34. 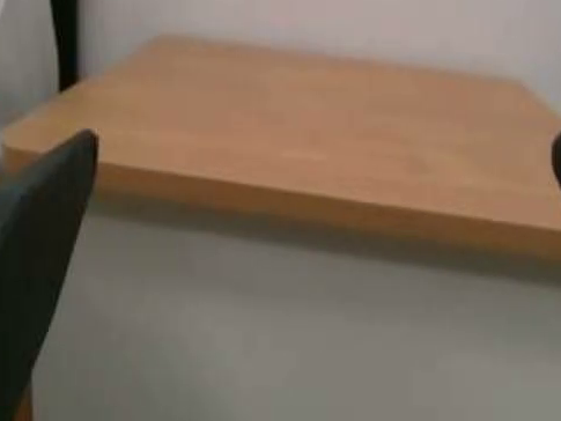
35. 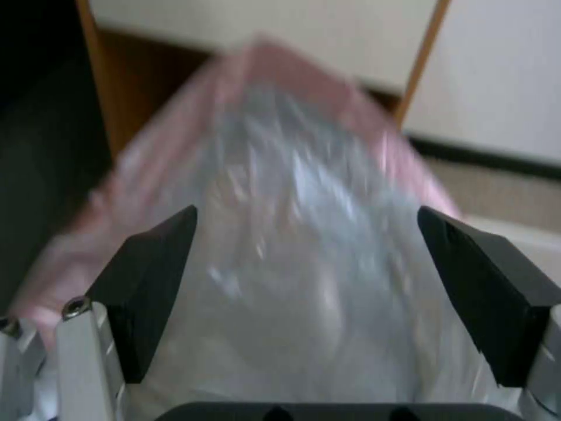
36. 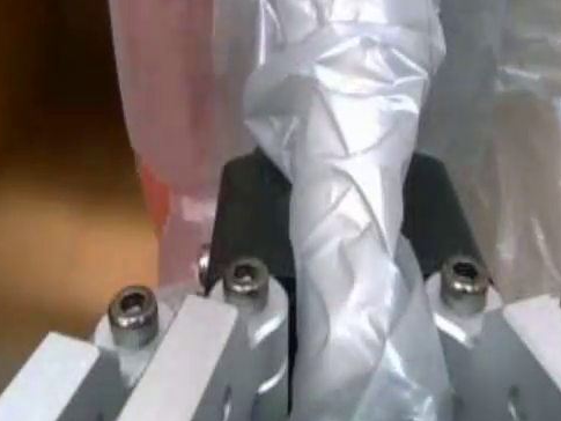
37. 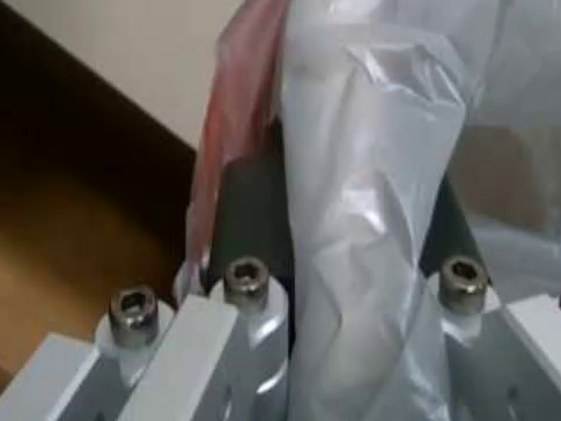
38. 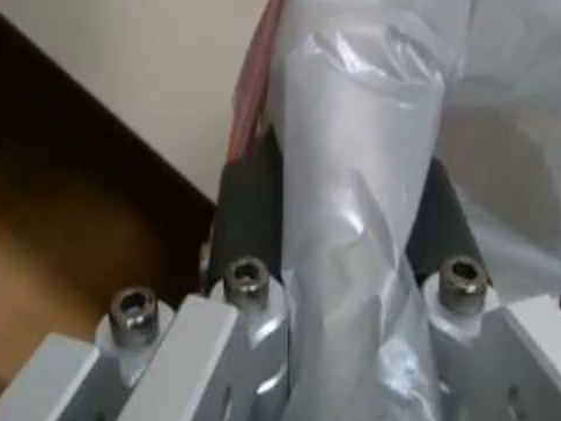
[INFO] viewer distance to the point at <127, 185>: 58.8cm
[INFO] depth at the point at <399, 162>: 10.7cm
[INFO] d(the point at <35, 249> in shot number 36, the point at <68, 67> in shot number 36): 20.3cm
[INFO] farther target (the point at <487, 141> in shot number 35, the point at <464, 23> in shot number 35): The point at <487, 141> in shot number 35
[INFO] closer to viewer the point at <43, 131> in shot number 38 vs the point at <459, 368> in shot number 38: The point at <459, 368> in shot number 38
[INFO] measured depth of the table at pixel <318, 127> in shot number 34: 38.8cm
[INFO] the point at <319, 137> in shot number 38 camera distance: 10.5cm
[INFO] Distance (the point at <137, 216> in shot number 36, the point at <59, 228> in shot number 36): 6.4cm
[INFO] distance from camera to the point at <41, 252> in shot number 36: 44.9cm
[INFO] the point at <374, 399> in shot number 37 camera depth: 9.3cm
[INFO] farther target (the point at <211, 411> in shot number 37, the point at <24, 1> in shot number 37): The point at <24, 1> in shot number 37
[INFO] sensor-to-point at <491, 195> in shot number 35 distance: 77.0cm
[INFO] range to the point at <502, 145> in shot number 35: 78.6cm
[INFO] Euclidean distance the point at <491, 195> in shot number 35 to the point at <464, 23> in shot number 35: 35.8cm
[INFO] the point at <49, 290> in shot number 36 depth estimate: 43.3cm
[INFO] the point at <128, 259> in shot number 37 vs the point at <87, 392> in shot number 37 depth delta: 47.9cm
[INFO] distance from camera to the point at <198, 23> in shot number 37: 29.7cm
